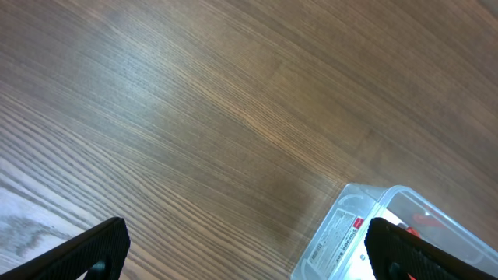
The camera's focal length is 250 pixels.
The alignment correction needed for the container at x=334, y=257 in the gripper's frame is 9.3 cm right and 16.1 cm down.
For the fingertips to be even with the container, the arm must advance 11.8 cm.
